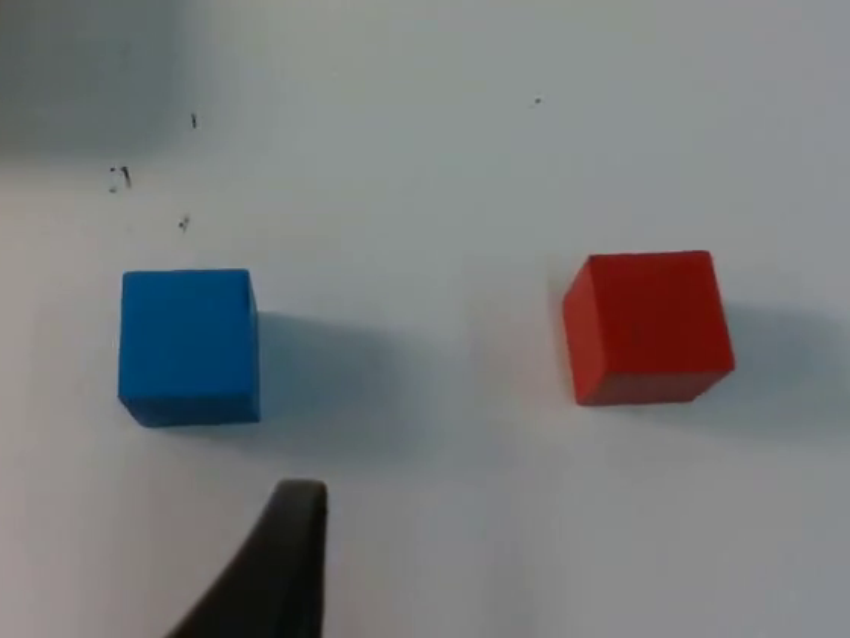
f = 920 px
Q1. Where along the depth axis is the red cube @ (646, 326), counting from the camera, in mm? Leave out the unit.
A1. 348

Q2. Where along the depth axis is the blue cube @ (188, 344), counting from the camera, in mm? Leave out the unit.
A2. 345

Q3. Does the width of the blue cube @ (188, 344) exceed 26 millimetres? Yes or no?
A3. Yes

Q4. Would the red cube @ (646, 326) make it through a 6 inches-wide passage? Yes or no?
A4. Yes

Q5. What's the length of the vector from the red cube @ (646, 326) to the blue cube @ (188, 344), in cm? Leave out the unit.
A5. 17.2

